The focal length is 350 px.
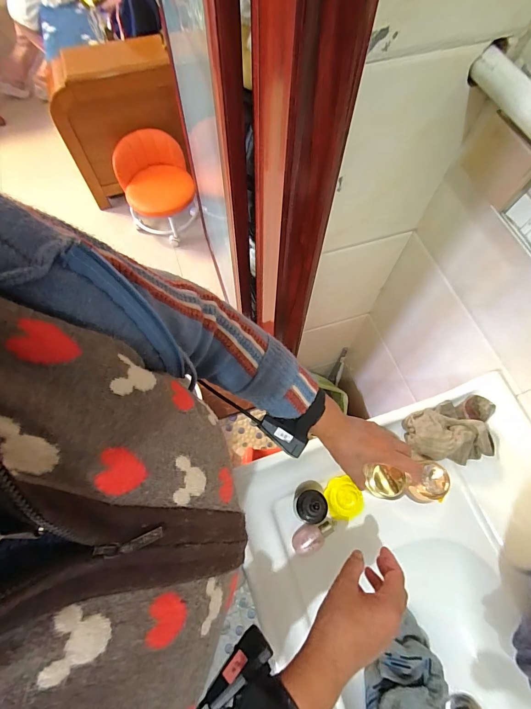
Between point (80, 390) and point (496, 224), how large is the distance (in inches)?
22.23

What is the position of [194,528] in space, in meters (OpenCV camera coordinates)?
(-0.043, 0.107, 0.213)

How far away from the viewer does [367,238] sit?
635 mm

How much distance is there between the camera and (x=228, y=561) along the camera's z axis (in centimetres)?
24.6

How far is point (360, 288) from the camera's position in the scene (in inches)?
31.49

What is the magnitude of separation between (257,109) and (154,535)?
548 mm

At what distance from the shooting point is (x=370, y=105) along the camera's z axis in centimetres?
41.9

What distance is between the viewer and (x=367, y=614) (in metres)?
0.350

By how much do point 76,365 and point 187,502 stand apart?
4.20 inches

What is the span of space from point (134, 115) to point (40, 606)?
177.1cm

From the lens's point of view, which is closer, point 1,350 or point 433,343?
point 1,350

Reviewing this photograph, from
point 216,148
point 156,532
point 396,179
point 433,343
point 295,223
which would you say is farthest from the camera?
point 216,148

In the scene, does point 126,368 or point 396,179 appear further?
point 396,179

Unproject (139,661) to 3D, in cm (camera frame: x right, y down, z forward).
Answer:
(-6.2, 15.0, 17.0)

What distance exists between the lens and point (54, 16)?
1.782 meters

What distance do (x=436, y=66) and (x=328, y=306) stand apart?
497 mm

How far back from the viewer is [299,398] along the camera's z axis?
43.4cm

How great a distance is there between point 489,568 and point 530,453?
0.607ft

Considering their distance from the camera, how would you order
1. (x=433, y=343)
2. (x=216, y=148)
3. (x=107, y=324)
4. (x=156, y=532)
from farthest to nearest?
(x=216, y=148)
(x=433, y=343)
(x=107, y=324)
(x=156, y=532)

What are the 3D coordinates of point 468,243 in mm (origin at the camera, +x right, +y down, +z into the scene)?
(327, -178, 561)

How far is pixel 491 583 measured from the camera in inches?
20.96

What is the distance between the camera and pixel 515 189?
1.418 ft
